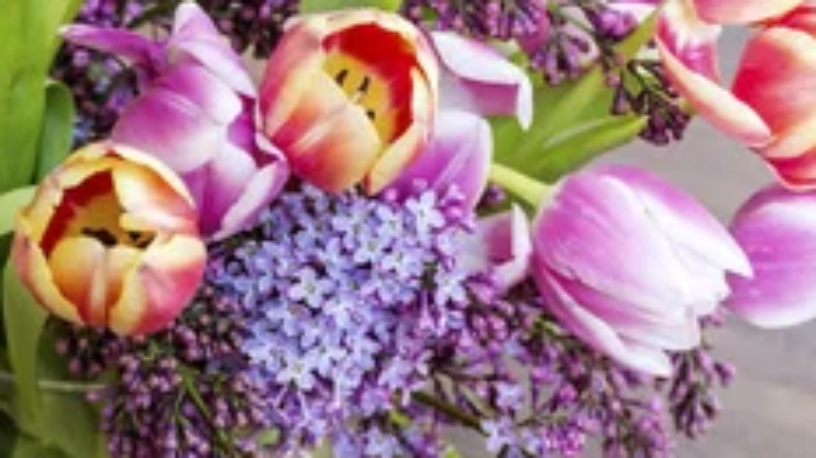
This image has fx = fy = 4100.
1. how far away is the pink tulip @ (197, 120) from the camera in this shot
4.4ft.
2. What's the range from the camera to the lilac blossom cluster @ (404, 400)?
4.6ft.
